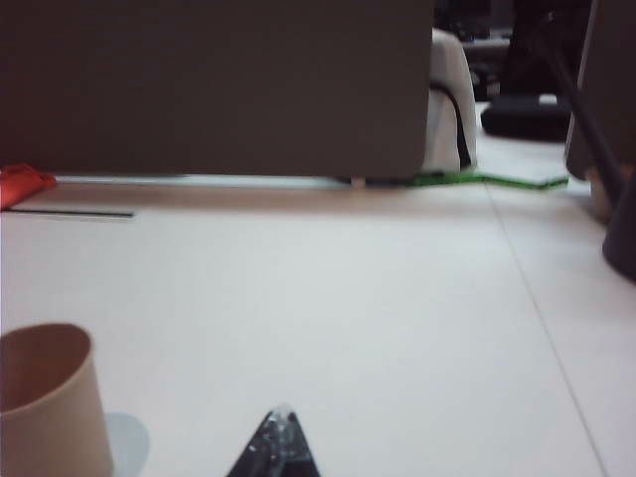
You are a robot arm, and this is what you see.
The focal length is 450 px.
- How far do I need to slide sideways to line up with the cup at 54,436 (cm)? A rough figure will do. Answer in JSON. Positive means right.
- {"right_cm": -14}
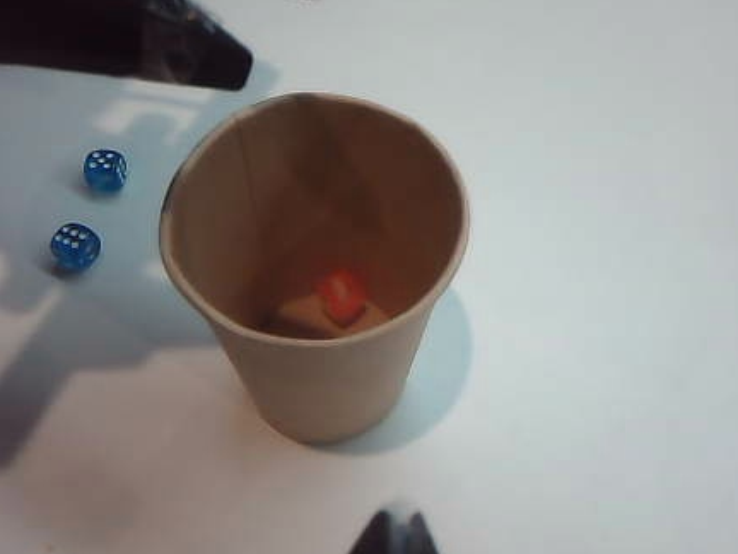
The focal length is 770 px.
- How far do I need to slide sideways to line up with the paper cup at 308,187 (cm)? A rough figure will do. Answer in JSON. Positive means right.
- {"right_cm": -4}
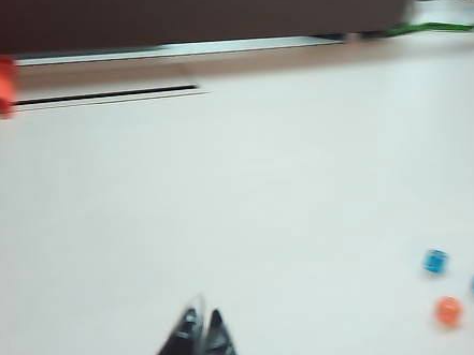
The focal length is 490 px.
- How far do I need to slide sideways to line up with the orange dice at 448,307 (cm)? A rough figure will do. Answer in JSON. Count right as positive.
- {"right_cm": 13}
